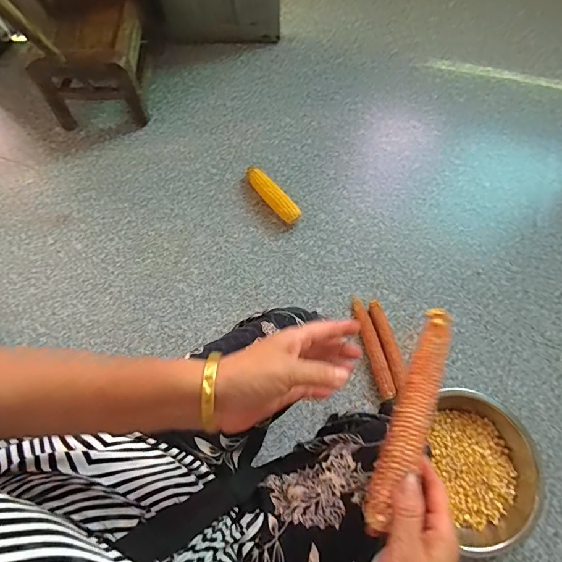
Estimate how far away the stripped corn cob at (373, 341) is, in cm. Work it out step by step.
Endpoints: (354, 295), (388, 400)
Physical span ≈ 24.3 cm
Apparent span = sqrt((388 - 354)^2 + (400 - 295)^2) = 110 px
Focal length ≈ 390 px
Depth = focal length * physical span / apparent span = 390 * 24.3 / 110 = 86.2 cm
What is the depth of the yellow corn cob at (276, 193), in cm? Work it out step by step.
Endpoints: (248, 168), (297, 221)
Physical span ≈ 18.6 cm
Apparent span = sqrt((297 - 248)^2 + (221 - 168)^2) = 72 px
Depth = focal length * physical span / apparent span = 390 * 18.6 / 72 = 100.8 cm
